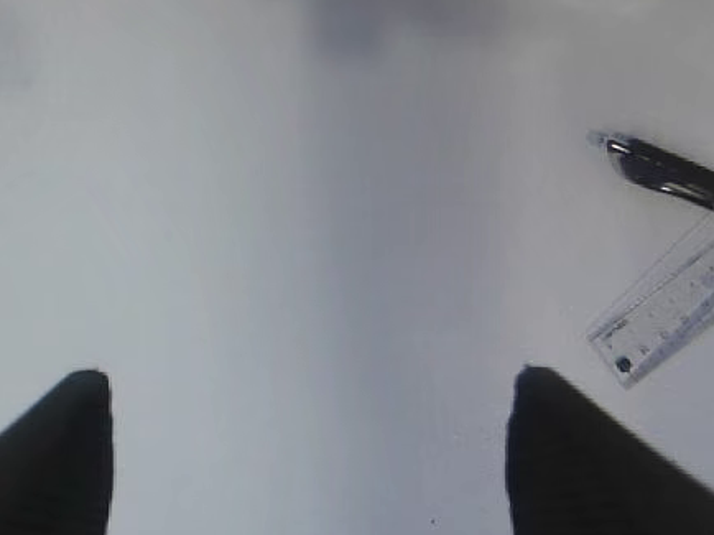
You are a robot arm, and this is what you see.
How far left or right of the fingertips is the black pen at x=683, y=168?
right by 147 mm

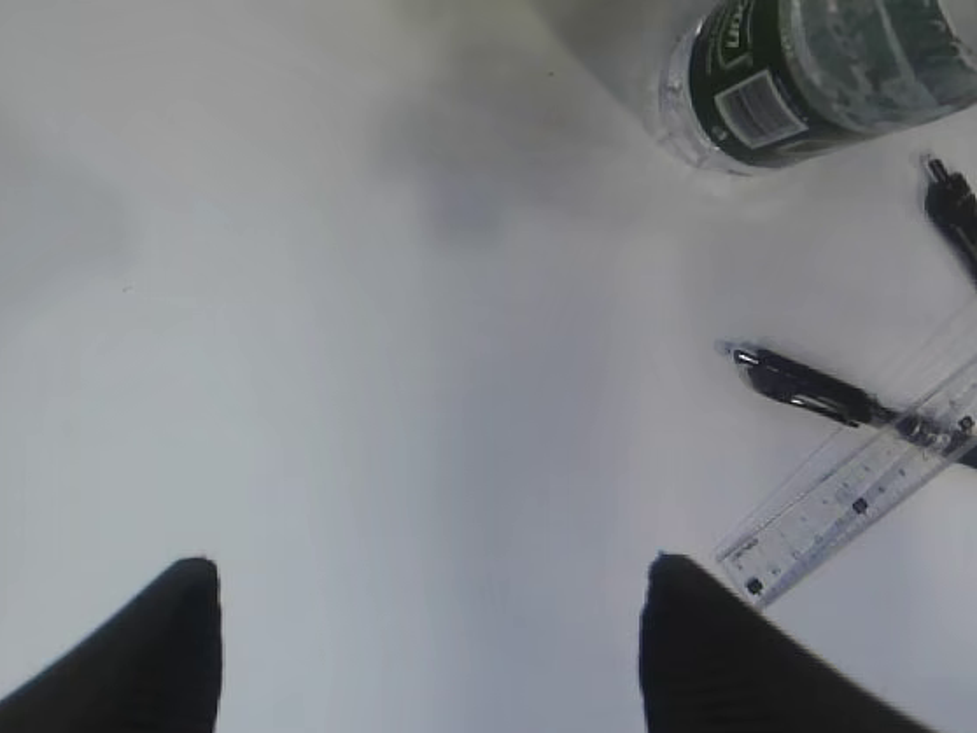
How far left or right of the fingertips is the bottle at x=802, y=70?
right by 100 mm

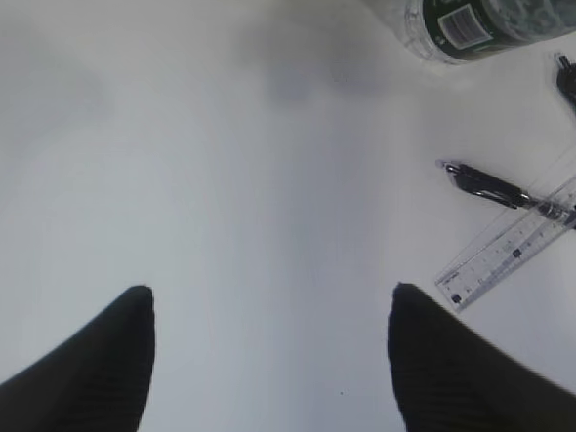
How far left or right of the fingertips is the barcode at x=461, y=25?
right by 98 mm

